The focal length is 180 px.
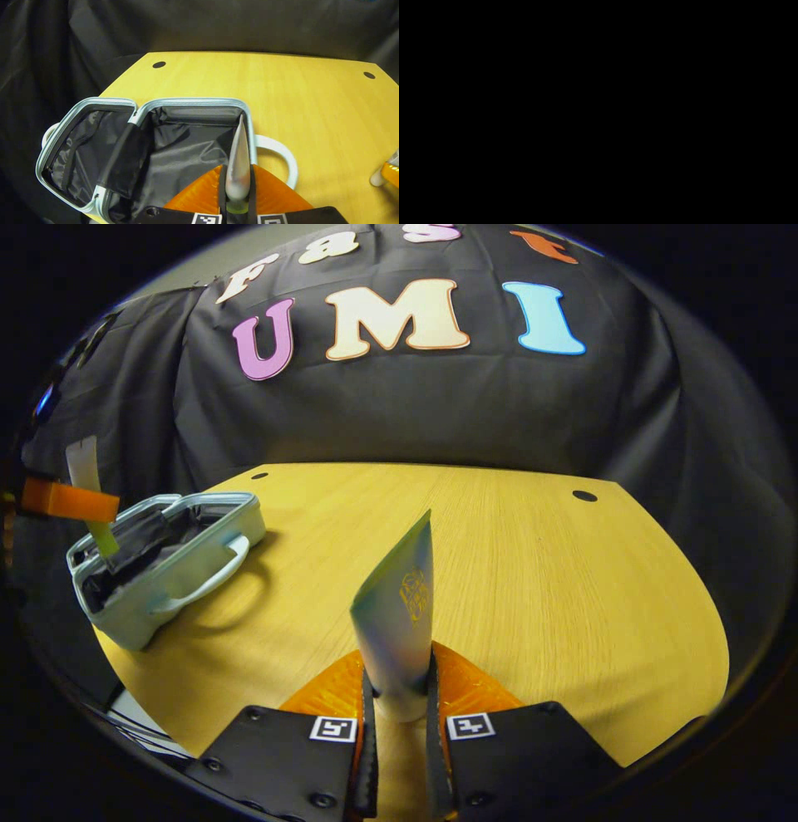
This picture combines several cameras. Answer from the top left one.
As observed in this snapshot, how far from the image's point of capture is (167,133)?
37.3cm

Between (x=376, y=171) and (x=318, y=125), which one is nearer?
(x=376, y=171)

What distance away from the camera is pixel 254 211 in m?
0.073

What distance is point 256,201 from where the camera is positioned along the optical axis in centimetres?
8.4

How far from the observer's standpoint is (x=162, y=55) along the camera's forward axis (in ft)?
2.413

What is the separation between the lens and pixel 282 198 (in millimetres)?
82

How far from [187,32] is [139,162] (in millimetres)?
566

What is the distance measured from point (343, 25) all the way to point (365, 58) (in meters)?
0.238

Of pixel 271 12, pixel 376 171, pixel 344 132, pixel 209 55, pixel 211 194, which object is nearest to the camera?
pixel 211 194

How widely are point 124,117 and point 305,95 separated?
47.0cm

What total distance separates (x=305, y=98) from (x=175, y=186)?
15.53 inches

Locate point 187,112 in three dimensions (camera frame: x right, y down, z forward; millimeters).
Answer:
(-26, 0, 361)

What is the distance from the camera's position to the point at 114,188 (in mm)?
237

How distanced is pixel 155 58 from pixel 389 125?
2.917 ft

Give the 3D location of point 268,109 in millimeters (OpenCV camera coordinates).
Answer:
(165, -5, 397)

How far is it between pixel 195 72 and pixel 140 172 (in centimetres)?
40.6

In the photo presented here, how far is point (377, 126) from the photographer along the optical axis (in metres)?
0.269

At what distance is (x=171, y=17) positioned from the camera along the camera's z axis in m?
0.587

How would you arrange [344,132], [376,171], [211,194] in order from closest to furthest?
1. [211,194]
2. [376,171]
3. [344,132]

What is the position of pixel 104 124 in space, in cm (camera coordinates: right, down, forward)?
(-23.7, 3.8, 38.9)

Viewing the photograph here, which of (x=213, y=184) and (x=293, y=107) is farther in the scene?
(x=293, y=107)

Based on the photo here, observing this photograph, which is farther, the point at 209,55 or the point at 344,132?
the point at 209,55

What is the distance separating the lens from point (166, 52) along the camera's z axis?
2.404 ft
